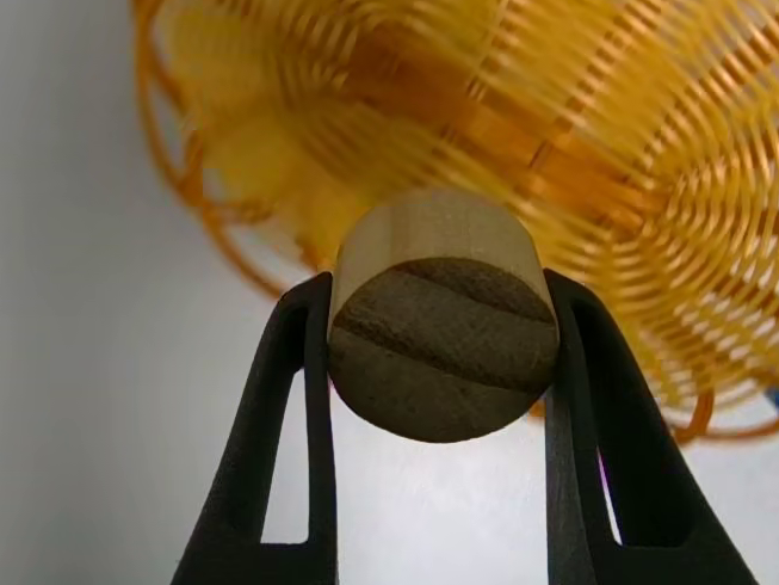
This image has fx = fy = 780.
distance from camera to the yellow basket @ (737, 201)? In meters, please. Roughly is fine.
0.18 m
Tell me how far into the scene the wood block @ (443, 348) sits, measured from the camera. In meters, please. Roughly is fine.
0.10 m
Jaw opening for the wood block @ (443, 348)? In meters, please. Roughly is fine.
0.03 m
